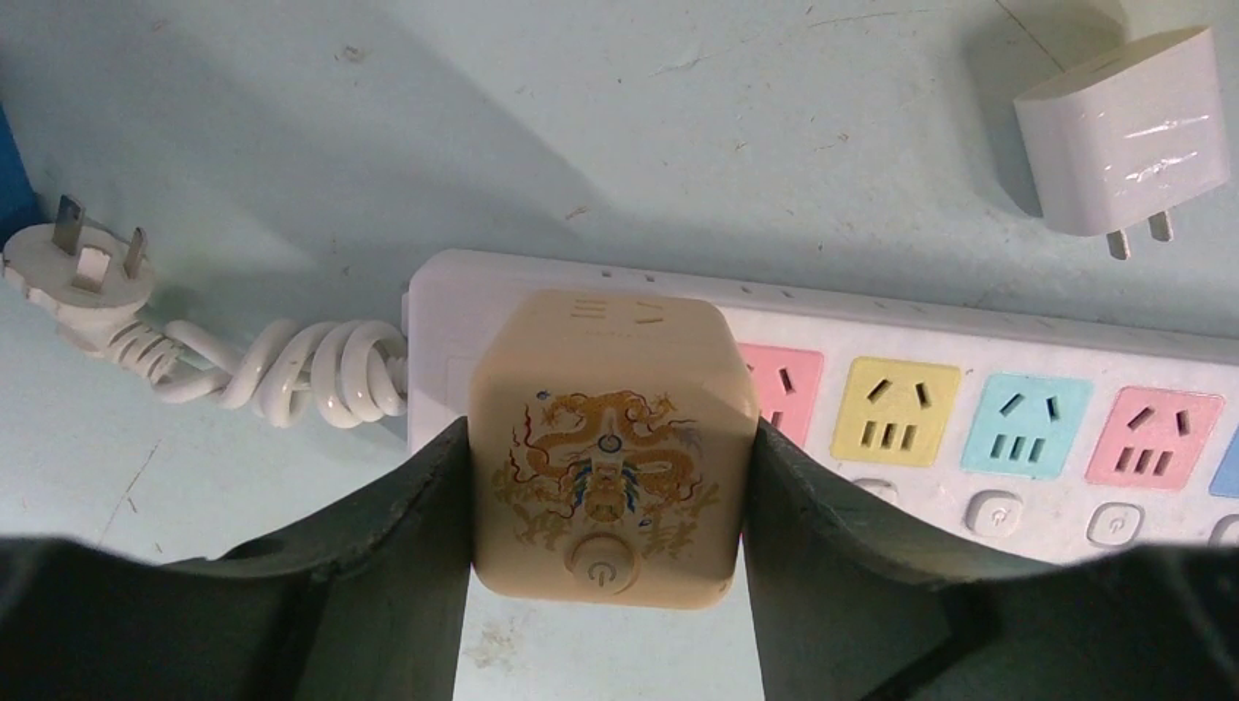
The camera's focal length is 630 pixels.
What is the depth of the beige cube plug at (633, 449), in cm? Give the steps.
Actual size ~ 5.4 cm
Opposite edges: (470, 439), (748, 457)
Size in the image = sqrt((748 - 470)**2 + (457 - 439)**2) = 279 px
Distance from the camera = focal length * actual size / size in the image = 630 * 5.4 / 279 = 12.2 cm
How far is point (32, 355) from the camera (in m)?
0.21
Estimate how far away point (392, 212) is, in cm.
19.4
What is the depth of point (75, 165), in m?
0.19
